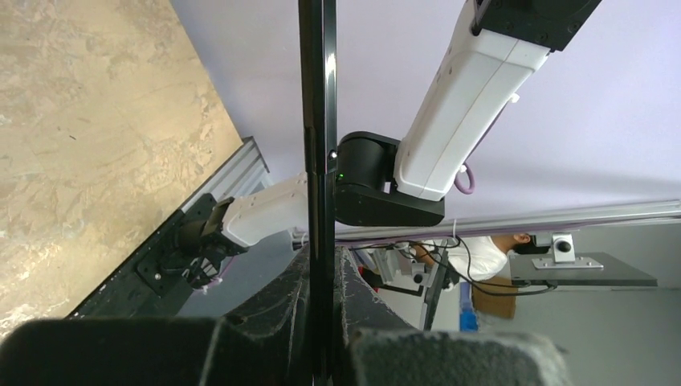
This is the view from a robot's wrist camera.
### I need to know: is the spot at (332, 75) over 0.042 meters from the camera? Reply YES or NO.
YES.

